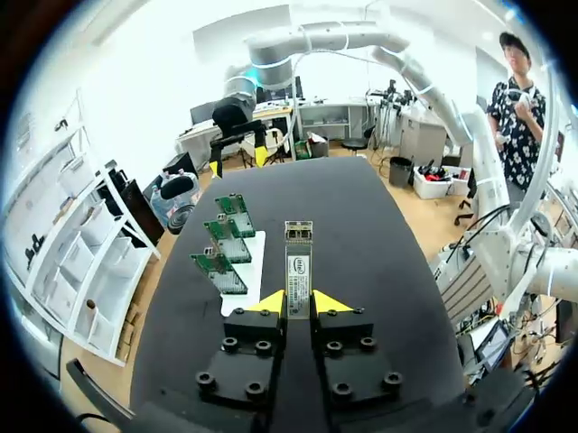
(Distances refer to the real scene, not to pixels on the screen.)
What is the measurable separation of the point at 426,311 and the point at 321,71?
3.144 m

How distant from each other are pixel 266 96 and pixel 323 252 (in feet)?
9.642

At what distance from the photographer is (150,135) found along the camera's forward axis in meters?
1.800

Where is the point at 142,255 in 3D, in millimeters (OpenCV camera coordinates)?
(-1455, 329, 1315)

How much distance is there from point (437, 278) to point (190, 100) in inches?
154.90

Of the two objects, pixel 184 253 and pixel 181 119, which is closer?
pixel 184 253

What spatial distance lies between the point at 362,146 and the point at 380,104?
88.3 cm

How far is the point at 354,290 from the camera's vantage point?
343 mm

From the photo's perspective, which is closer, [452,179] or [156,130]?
[452,179]

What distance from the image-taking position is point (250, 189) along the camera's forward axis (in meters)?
0.673

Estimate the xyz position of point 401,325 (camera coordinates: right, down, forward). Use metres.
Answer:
(0.188, 0.190, 0.270)

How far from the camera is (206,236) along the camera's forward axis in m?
0.515

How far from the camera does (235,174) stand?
79.2cm

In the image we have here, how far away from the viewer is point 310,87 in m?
2.412

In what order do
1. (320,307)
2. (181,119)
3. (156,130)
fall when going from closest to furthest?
(320,307), (156,130), (181,119)

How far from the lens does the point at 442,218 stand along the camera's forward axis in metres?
1.416

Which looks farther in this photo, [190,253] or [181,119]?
[181,119]

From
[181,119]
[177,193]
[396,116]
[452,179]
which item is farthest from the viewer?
[181,119]

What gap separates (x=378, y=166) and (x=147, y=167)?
3038mm

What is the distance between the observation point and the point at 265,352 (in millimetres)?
62

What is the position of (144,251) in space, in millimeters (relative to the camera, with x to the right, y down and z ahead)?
(-1452, 291, 1358)

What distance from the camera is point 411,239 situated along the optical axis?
412 millimetres

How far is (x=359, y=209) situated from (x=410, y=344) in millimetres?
375
